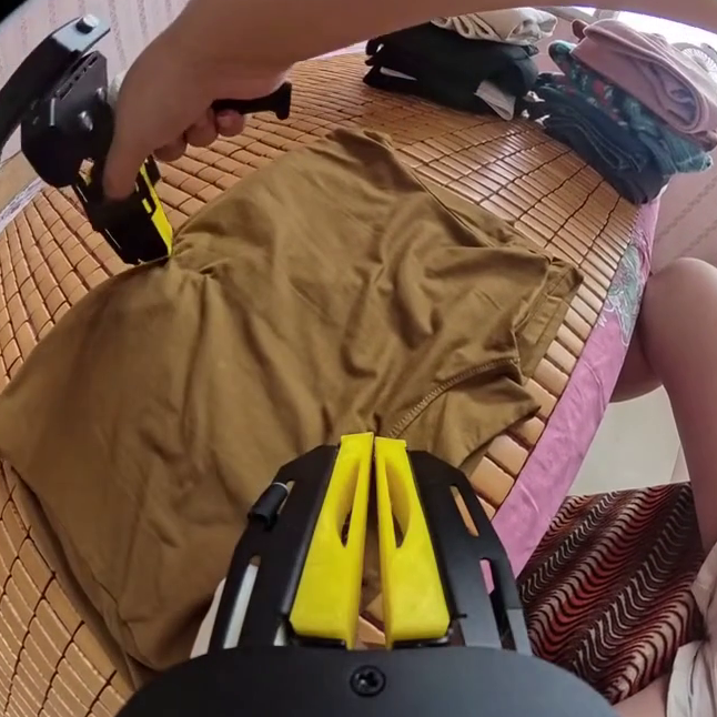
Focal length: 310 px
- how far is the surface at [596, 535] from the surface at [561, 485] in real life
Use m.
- about 0.334 metres
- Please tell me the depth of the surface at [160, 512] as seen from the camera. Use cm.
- about 16.9 centimetres
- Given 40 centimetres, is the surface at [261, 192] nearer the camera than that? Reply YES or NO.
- YES
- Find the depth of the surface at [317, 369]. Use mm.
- about 219 millimetres
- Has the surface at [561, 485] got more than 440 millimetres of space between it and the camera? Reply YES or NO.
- NO
